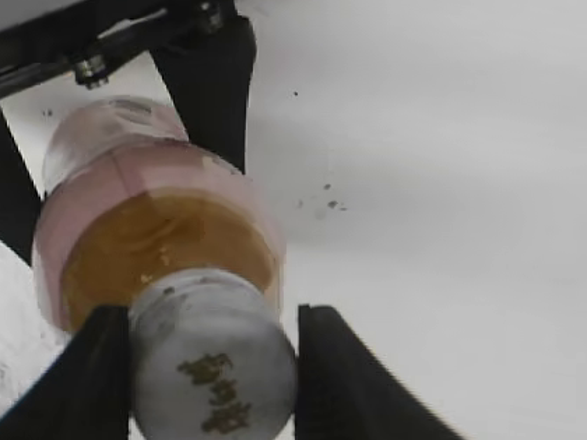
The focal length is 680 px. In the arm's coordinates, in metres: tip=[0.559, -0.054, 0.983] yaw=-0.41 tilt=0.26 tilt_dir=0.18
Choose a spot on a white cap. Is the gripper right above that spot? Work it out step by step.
White cap: pixel (215, 369)
Going straight down, the gripper lands at: (216, 359)
Gap right in the picture ~ -0.003 m
Gap up in the picture ~ 0.003 m
Picture right, in the arm's axes = (cos(yaw), sin(yaw)) = (cos(-0.41), sin(-0.41)) = (0.917, -0.399)
Picture up, in the arm's axes = (-sin(yaw), cos(yaw)) = (0.399, 0.917)
Move = gap right * picture right + gap up * picture up = -0.003 * (0.917, -0.399) + 0.003 * (0.399, 0.917) = (-0.002, 0.004) m
Target = tip + move = (0.559, -0.054) + (-0.002, 0.004) = (0.557, -0.050) m
Length of the move = sqrt((-0.002)**2 + 0.004**2) = 0.004 m
Lined up (within 0.02 m)? 0.004 < 0.02, so yes
